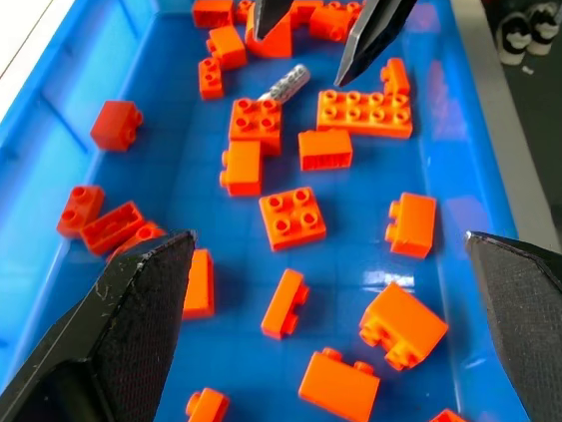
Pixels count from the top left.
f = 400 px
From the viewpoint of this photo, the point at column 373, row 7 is 19 centimeters away.
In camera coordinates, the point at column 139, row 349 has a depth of 7 centimeters.
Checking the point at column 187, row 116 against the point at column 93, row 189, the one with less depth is the point at column 93, row 189.
